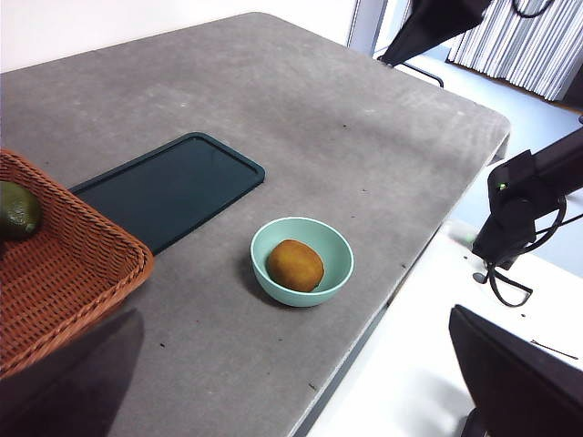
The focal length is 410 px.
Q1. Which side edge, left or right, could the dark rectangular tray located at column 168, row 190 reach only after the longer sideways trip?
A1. right

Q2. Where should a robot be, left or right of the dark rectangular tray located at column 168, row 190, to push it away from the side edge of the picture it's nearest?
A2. left

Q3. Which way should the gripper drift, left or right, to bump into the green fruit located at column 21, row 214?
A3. left

